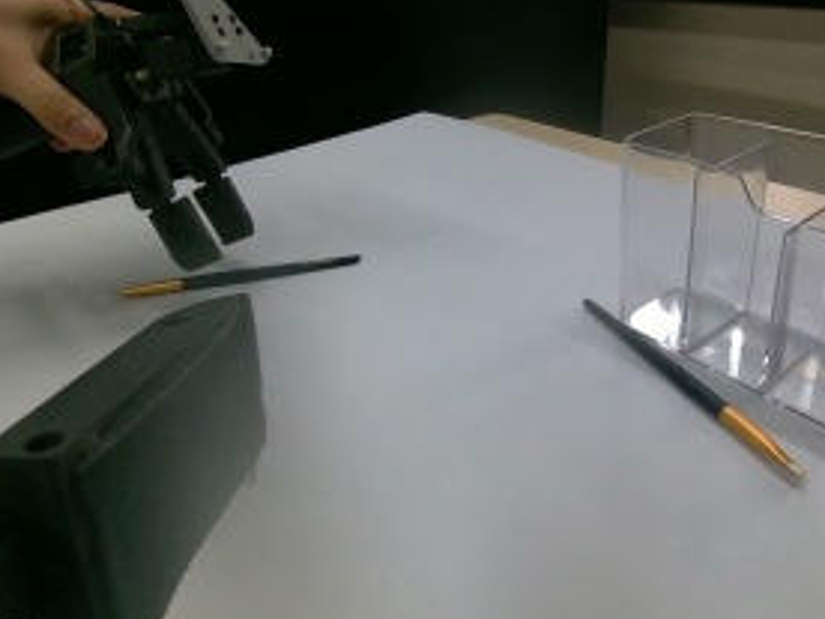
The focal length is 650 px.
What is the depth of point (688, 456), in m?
0.258
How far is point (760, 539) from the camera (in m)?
0.220
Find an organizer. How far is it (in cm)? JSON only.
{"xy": [790, 225], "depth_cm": 24.3}
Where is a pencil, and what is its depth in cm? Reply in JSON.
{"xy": [694, 387], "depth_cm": 28.5}
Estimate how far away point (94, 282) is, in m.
0.416
